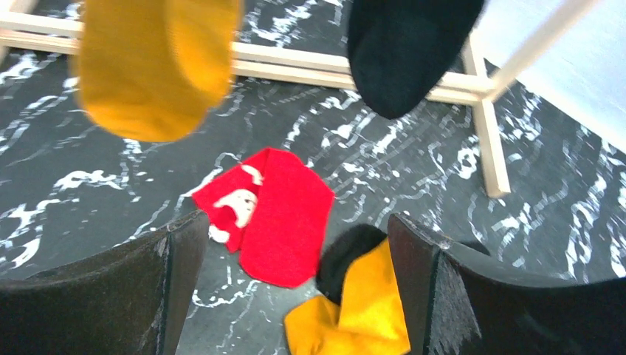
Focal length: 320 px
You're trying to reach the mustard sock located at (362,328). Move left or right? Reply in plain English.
With the gripper as reference, the mustard sock located at (362,328) sits to the right.

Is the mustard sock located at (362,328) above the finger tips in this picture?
No.

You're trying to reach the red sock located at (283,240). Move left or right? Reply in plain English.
With the gripper as reference, the red sock located at (283,240) sits to the left.

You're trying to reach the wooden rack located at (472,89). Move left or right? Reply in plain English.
With the gripper as reference, the wooden rack located at (472,89) sits to the right.

